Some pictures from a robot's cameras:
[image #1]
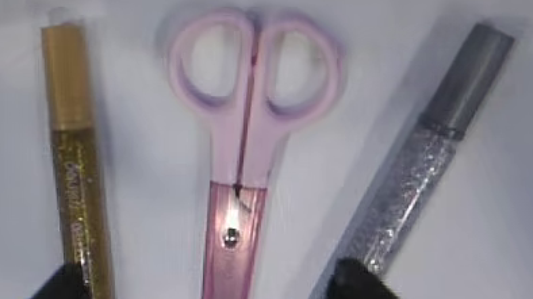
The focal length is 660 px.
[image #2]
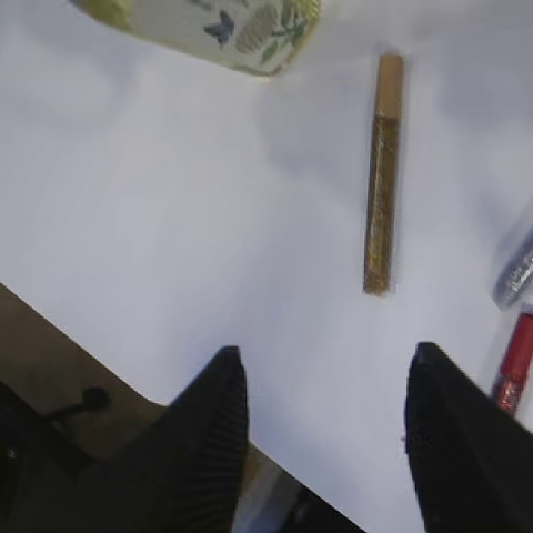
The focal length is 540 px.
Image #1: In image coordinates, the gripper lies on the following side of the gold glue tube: right.
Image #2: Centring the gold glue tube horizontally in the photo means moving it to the left.
